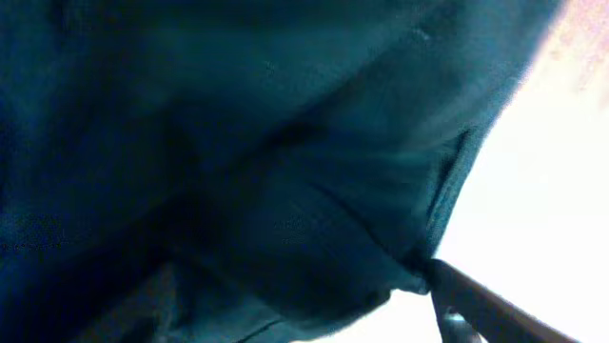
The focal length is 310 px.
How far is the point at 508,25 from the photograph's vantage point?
3.05 inches

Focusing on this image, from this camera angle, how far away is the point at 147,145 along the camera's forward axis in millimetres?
81

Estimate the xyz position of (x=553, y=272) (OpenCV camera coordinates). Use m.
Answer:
(0.084, 0.034, 0.102)

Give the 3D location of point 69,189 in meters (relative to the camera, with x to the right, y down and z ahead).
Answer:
(-0.060, 0.005, 0.079)

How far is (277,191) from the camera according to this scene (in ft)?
0.295

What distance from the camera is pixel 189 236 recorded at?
0.091m

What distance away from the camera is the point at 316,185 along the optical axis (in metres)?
0.091

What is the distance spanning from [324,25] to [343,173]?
0.132 feet

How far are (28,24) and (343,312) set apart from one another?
114 mm

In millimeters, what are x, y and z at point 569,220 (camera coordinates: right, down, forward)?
(85, 16, 97)

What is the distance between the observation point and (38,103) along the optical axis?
74mm

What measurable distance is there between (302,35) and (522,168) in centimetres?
7.5

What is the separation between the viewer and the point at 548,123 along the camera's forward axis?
0.288 ft

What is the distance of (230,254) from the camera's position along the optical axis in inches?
3.65

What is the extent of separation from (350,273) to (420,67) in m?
0.064

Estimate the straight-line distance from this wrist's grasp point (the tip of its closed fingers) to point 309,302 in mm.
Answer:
9

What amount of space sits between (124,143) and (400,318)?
0.104 metres

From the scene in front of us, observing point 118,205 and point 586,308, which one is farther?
point 586,308

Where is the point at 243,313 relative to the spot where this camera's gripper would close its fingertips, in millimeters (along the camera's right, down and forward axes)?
(-19, 12, 4)

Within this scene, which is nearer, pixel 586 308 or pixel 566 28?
pixel 566 28

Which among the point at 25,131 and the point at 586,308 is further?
the point at 586,308

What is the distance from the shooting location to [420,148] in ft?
0.295

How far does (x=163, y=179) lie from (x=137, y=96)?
0.074ft

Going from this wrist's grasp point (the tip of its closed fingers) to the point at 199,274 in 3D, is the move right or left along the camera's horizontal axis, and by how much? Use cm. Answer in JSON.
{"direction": "left", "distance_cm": 3.1}
